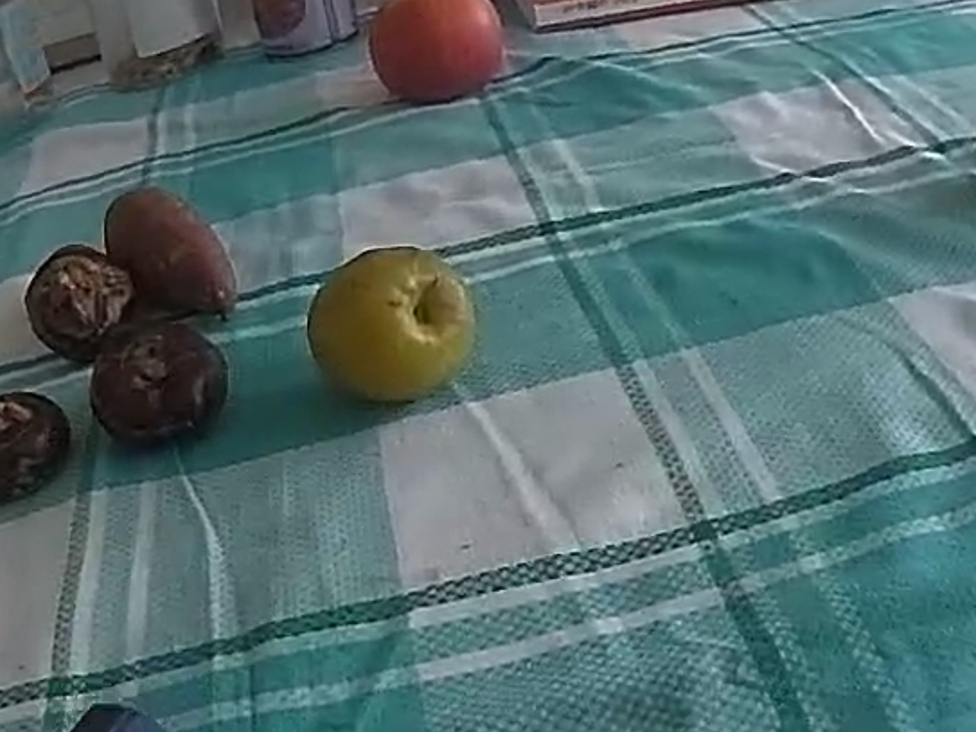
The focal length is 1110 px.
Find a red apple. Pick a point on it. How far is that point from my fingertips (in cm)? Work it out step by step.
Where the fingertips would meet: pixel (647, 699), depth ≈ 12.9 cm
Red apple: pixel (437, 45), depth ≈ 52.5 cm
Forward = object depth - fingertip depth = 52.5 - 12.9 = 39.6 cm
Right of the fingertips ≈ -10.1 cm
Down from the fingertips ≈ -20.9 cm
Total distance = √(forward² + right² + down²) = √(39.6² + (-10.1)² + (-20.9)²) = 45.9 cm
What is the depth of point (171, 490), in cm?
32.0
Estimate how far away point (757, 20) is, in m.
0.599
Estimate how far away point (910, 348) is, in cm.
34.5
